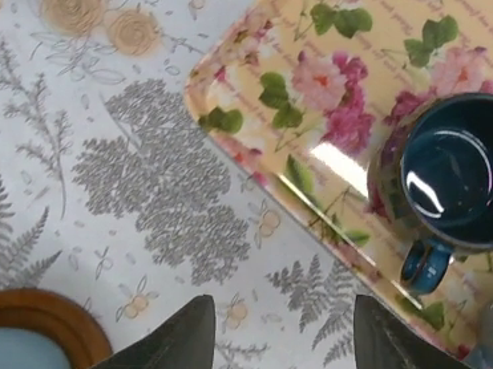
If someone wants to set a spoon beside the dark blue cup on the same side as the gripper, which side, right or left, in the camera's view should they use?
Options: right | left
left

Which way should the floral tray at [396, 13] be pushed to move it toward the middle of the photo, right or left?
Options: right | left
left

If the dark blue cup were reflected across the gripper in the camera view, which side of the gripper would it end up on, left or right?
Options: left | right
left

